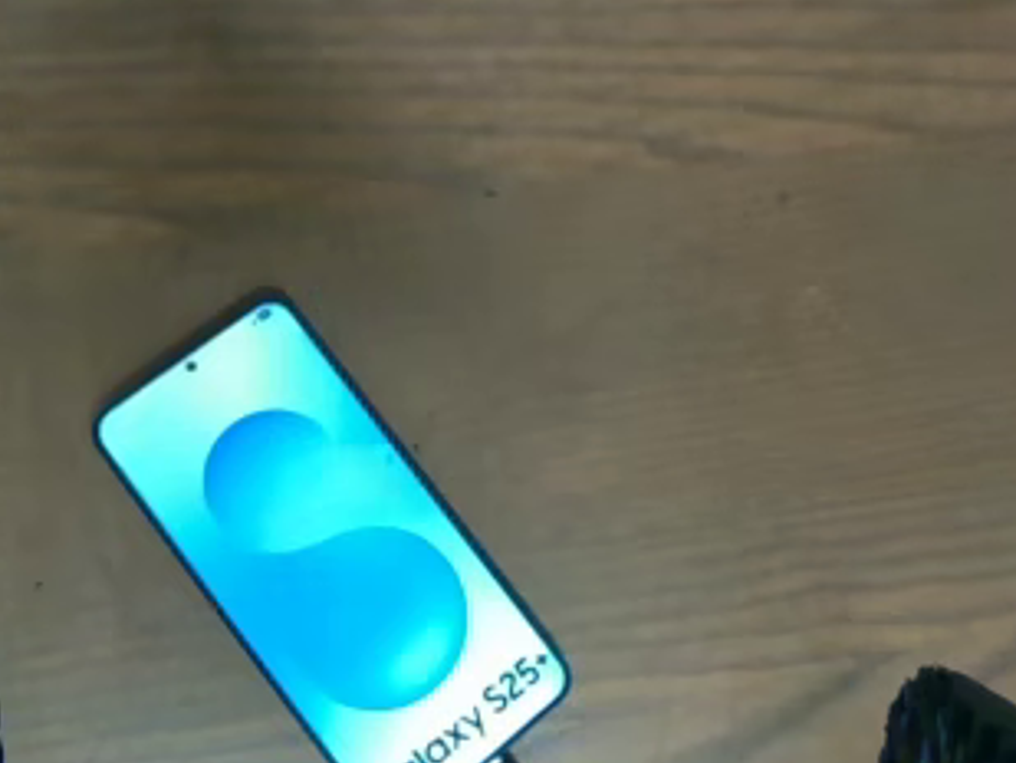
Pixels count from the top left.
### From this photo, how wide is the phone? Tell me briefly.
Probably around 7.3 cm.

### The phone, length end to end? Tell me briefly.
It measures roughly 15.6 cm.

### What depth would a depth sensor at the camera report for the phone? Tell me briefly.
32.2 cm, roughly.

